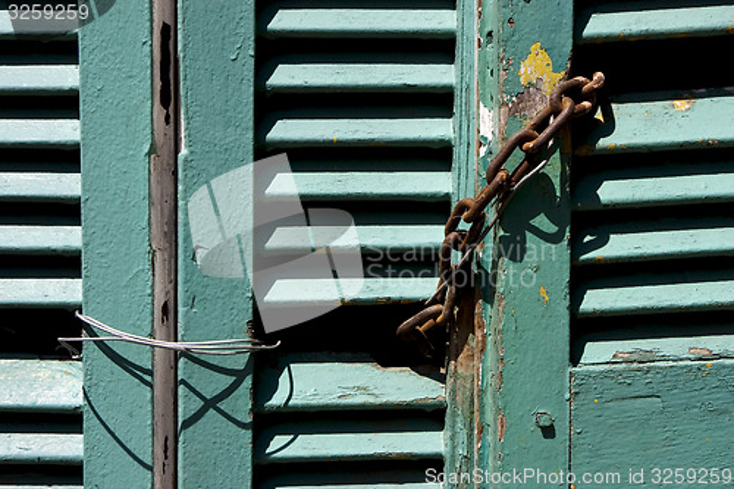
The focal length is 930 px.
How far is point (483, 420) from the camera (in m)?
0.975
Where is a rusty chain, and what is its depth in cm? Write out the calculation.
Pixel: (501, 196)
Edges: (407, 339), (598, 72)
Span in the image = √((598 − 407)² + (339 − 72)²) = 328 px
Real span ≈ 33.2 cm
Depth = focal length × real span / span in the image = 930 × 33.2 / 328 = 94.1 cm
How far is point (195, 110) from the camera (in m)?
0.964
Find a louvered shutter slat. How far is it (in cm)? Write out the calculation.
Pixel: (358, 132)
Edges: (264, 134), (452, 129)
Span in the image = √((452 − 264)² + (134 − 129)²) = 188 px
Real span ≈ 19.9 cm
Depth = focal length × real span / span in the image = 930 × 19.9 / 188 = 98.4 cm
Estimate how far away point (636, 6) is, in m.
0.973
